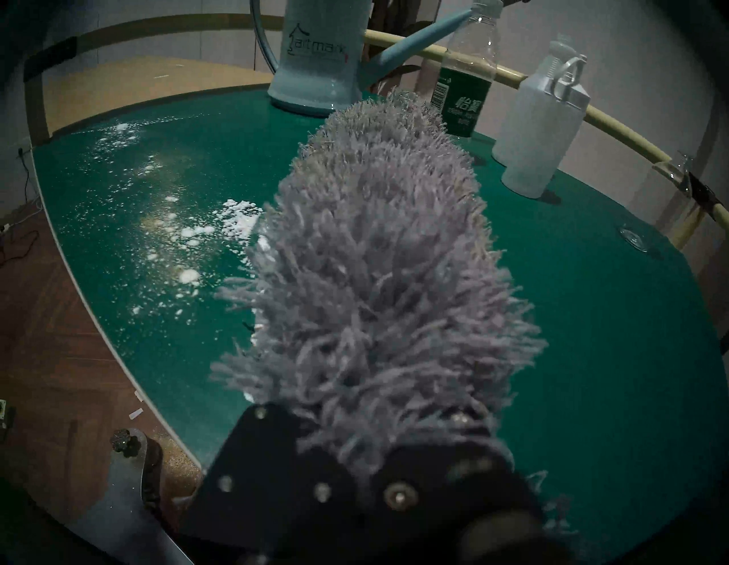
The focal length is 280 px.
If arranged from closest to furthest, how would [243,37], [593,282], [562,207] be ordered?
1. [593,282]
2. [562,207]
3. [243,37]

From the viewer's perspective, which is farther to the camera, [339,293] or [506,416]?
[506,416]

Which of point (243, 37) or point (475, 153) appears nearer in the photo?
point (475, 153)

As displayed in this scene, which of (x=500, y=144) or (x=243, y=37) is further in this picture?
(x=243, y=37)

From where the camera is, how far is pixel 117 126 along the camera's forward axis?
25.6 centimetres

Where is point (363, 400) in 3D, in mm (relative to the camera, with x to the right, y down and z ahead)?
(1, 30, 68)

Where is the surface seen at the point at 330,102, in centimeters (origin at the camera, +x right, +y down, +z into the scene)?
(-4.0, -24.0, 35.1)

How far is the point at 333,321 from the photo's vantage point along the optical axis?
7.6 centimetres

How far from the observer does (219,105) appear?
33.8 cm

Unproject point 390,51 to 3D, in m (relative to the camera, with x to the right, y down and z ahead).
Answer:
(0.041, -0.318, 0.343)

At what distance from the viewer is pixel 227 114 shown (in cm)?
31.7

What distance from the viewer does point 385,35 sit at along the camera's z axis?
46.3 centimetres

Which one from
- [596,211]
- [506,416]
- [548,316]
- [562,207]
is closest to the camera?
[506,416]

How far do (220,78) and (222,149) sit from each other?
531 mm

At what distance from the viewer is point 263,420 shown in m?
0.070

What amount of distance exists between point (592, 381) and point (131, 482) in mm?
875

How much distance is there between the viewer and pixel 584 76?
2.976 ft

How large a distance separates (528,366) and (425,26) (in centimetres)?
138.7

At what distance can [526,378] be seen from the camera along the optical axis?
12.9cm

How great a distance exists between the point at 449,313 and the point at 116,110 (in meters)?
0.476

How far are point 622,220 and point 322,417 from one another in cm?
48.6

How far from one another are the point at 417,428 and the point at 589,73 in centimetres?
154.4

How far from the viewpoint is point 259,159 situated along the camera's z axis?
238mm
